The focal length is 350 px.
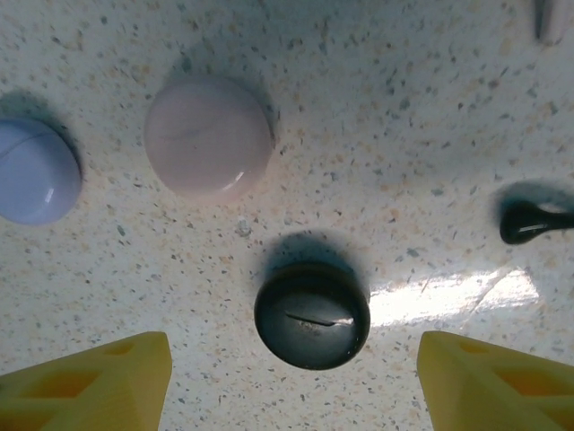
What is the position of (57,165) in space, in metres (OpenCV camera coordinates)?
(-0.100, -0.023, 0.151)

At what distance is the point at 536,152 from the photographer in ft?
0.400

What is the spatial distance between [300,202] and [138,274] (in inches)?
3.70

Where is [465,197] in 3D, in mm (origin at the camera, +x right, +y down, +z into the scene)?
(67, -8, 132)

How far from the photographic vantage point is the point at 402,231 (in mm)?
141

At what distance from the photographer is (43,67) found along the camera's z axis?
0.504ft

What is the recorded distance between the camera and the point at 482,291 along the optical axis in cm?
14.2

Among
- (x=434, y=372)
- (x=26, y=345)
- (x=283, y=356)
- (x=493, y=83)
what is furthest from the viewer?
(x=26, y=345)

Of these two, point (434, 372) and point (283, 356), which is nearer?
point (434, 372)

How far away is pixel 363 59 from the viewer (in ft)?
0.410

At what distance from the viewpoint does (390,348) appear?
6.30 inches

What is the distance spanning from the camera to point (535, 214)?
0.120 meters

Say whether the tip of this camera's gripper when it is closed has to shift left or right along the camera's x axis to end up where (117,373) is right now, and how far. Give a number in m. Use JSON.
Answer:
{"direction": "left", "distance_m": 0.035}

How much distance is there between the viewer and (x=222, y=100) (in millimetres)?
122

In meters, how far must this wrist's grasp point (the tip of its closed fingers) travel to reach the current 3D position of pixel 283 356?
0.062

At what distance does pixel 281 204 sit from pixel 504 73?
0.304ft

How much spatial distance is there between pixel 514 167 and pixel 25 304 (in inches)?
10.19

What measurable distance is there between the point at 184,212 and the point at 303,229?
0.056 m

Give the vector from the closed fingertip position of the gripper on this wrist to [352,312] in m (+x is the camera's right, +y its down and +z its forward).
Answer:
(0.024, 0.002, 0.045)

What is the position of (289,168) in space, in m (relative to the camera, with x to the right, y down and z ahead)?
(0.000, -0.021, 0.144)

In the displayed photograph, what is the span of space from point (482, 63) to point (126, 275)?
0.181 m

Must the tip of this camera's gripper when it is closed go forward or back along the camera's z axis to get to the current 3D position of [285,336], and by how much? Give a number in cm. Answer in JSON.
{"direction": "forward", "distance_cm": 5.3}

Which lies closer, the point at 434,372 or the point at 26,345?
the point at 434,372

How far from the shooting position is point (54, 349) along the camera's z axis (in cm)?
21.2

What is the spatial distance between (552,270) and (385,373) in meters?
0.083

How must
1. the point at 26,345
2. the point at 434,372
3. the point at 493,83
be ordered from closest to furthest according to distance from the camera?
the point at 434,372 → the point at 493,83 → the point at 26,345

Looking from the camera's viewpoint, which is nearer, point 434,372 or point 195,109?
point 434,372
